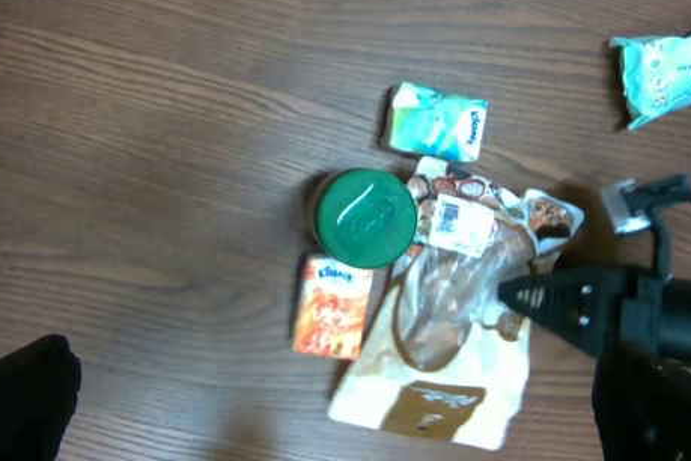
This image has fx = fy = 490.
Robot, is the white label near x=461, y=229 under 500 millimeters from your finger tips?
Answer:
yes
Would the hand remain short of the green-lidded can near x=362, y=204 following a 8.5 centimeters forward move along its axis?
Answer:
yes
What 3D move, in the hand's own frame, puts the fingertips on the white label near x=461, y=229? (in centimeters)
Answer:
11.5 centimeters to the right, 12.4 centimeters down and 26.1 centimeters forward
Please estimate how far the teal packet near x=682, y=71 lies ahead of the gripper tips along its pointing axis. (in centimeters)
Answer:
32.3 centimeters
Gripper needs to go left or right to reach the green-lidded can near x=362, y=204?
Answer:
right
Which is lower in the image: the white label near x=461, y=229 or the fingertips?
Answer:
the fingertips
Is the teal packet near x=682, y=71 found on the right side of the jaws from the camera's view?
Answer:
yes
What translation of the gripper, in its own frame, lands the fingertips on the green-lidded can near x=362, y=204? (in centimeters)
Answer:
3.0 centimeters to the right, 7.2 centimeters down and 20.5 centimeters forward
